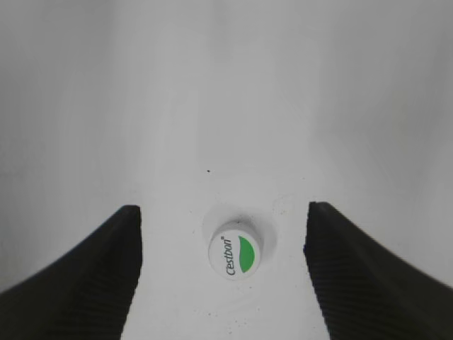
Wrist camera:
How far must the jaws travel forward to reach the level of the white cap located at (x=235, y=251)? About 59 mm
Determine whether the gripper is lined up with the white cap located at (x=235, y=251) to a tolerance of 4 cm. No
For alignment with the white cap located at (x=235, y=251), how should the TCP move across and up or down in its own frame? 7 mm to the right; 58 mm down
